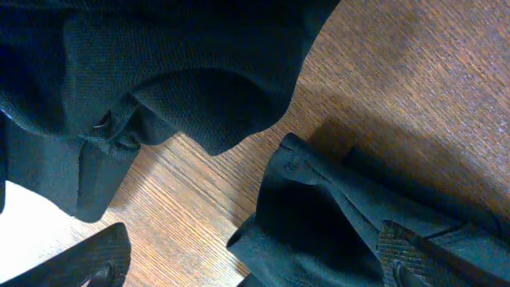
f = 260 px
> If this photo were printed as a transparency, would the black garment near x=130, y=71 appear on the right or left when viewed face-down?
Right.
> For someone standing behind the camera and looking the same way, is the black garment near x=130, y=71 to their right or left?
Left.
